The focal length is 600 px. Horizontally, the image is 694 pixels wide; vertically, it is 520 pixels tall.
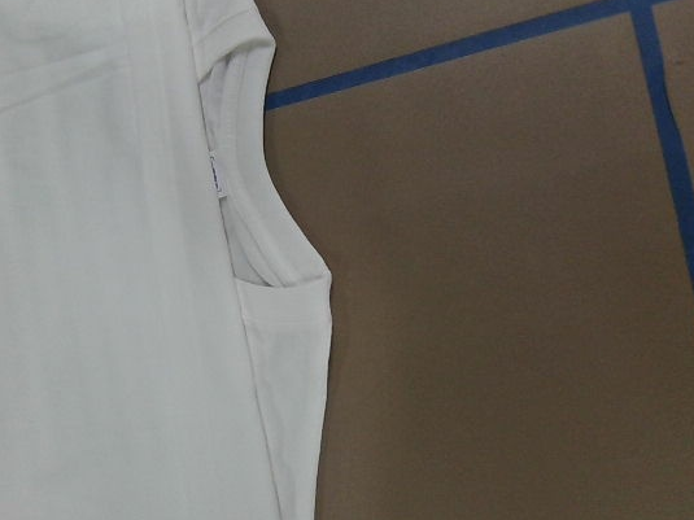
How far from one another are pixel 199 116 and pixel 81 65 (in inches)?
3.86

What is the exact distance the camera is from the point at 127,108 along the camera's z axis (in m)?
0.380

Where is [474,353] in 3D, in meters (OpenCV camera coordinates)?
(0.068, 0.050, 0.324)

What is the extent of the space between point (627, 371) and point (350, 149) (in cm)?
18.6

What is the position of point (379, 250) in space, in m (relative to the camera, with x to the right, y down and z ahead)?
(0.018, -0.005, 0.338)

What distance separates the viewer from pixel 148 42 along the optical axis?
0.378m

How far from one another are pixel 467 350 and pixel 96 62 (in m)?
0.298

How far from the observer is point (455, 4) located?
12.96 inches

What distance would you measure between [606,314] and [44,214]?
0.349 meters

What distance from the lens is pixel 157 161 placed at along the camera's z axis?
374mm

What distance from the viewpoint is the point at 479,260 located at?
1.063 ft

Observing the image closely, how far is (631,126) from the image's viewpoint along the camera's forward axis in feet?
1.003

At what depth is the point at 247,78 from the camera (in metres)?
0.358

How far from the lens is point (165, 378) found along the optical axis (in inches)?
14.51

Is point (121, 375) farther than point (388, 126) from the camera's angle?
Yes

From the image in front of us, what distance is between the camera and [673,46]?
301 millimetres

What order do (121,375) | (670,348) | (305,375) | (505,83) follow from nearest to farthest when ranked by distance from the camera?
1. (670,348)
2. (505,83)
3. (305,375)
4. (121,375)

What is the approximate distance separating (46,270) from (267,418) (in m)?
0.181

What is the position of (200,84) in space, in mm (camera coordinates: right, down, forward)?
(-91, -109, 366)

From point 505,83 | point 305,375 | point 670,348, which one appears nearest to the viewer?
point 670,348

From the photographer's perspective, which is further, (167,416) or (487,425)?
(167,416)

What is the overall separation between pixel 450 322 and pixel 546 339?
0.162 ft
